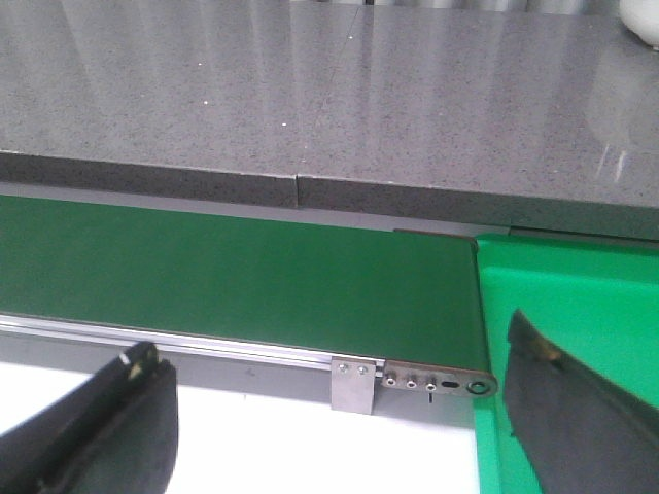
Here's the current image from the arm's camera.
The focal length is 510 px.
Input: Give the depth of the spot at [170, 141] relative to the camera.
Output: 57.0 centimeters
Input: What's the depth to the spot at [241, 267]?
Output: 44.6 centimeters
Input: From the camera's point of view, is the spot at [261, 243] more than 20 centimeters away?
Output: yes
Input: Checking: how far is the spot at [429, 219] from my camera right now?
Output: 52.7 centimeters
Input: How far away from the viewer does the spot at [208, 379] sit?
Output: 44.2 centimeters
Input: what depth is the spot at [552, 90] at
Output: 69.1 centimeters
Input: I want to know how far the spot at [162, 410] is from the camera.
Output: 10.9 centimeters
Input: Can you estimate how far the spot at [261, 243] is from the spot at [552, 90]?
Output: 47.5 centimeters
